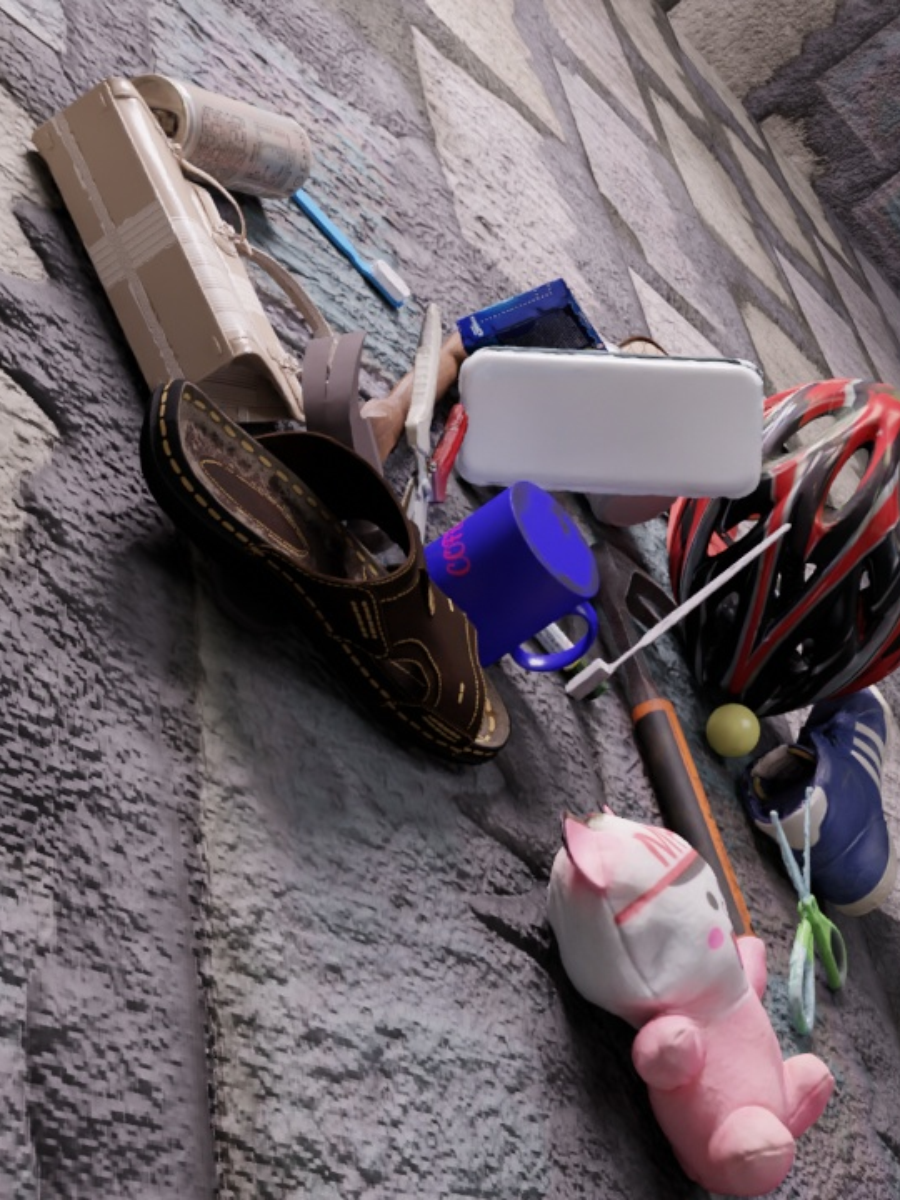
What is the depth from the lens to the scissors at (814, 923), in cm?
103.1
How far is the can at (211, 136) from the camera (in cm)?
93.4
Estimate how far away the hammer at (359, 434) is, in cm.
96.2
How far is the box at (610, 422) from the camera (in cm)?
107.8
